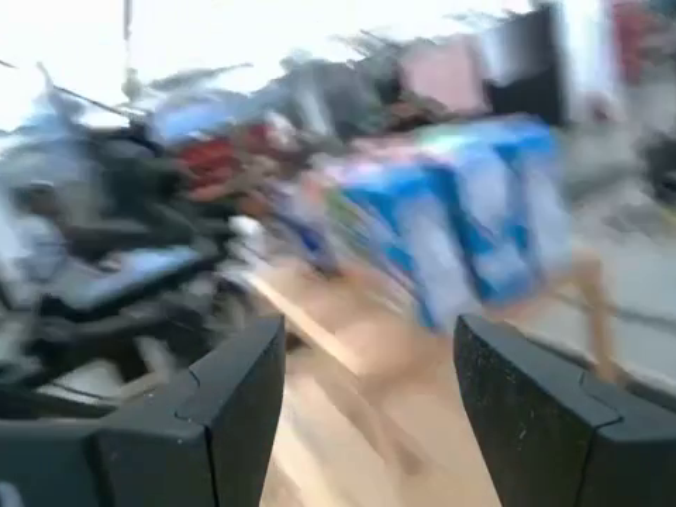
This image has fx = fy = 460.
In this image, the depth of pixel (665,119) is roughly 10ft.
In this image, the depth of pixel (578,66) is roughly 10ft.
In this image, the depth of pixel (283,55) is roughly 10ft.
In this image, the depth of pixel (28,38) is roughly 9ft.
In this image, the depth of pixel (116,54) is roughly 10ft.
